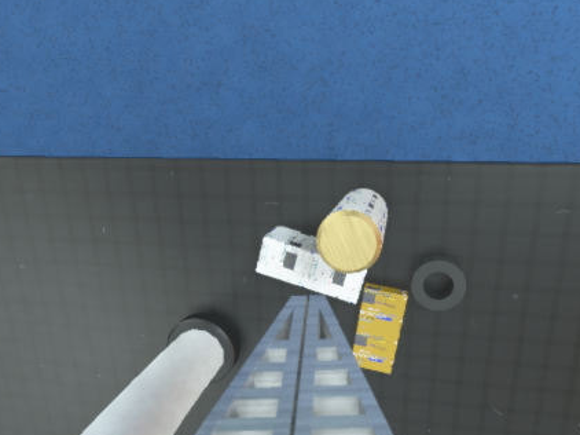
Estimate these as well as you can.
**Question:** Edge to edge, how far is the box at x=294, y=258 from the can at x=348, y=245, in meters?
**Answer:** 0.017

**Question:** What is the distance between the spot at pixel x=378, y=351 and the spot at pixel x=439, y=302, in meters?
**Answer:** 0.092

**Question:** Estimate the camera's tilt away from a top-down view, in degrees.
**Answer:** 19

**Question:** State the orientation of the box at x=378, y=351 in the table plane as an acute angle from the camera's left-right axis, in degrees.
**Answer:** 83

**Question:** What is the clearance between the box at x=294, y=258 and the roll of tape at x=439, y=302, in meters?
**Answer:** 0.050

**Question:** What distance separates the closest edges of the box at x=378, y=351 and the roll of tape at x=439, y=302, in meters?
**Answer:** 0.006

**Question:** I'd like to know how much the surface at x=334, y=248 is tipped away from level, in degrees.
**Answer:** 0

